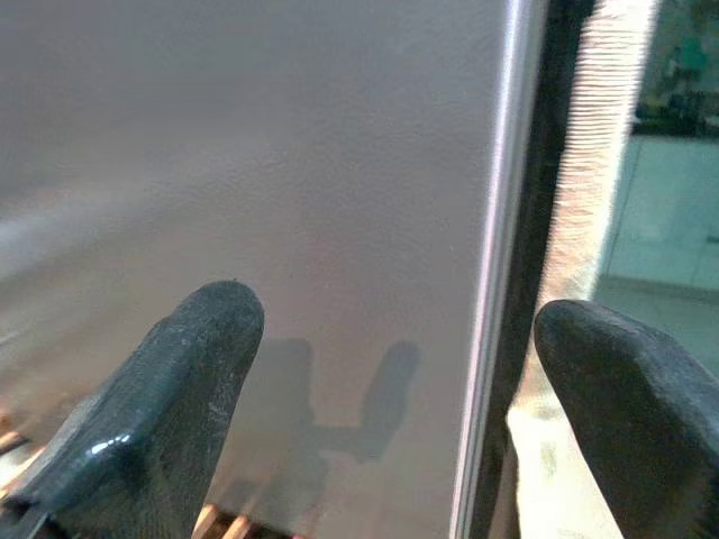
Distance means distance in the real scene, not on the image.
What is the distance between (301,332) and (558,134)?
0.437 feet

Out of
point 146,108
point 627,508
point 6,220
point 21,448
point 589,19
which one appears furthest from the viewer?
point 21,448

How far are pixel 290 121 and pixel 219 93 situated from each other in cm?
3.0

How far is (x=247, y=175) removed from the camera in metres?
0.18

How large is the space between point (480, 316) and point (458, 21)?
0.337 ft

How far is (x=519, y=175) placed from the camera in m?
0.15

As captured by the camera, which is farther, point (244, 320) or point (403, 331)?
point (403, 331)

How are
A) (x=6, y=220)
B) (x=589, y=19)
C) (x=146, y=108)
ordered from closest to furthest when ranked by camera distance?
(x=589, y=19)
(x=146, y=108)
(x=6, y=220)

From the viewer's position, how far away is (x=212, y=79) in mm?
168

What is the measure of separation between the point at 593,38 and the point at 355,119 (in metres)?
0.07

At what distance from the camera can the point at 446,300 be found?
7.04 inches

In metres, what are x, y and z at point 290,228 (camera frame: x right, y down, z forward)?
(-0.030, -0.018, 0.187)

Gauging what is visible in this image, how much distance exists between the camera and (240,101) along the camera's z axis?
0.17 m

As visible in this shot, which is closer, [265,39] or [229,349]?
[229,349]

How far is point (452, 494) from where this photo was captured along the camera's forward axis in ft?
0.74

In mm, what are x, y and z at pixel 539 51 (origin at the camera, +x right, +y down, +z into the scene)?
(52, -65, 133)

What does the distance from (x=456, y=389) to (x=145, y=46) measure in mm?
184

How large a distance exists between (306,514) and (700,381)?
0.26m

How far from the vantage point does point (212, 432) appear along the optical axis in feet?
0.25

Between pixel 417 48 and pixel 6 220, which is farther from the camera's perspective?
pixel 6 220

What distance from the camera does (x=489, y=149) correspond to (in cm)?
15.0

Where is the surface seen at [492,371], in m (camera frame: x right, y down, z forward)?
(0.053, 0.041, 0.189)

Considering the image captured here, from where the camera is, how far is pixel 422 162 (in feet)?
0.52
